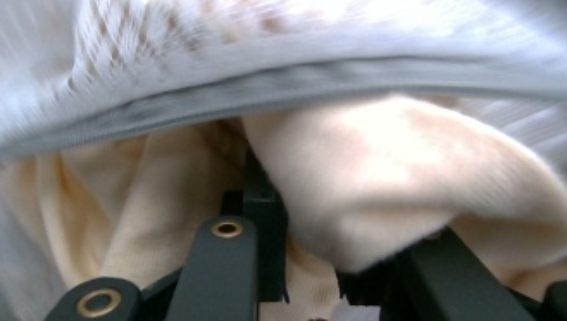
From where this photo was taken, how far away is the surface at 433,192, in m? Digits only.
0.074
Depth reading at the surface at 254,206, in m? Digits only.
0.081
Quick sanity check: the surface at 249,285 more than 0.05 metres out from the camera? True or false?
true
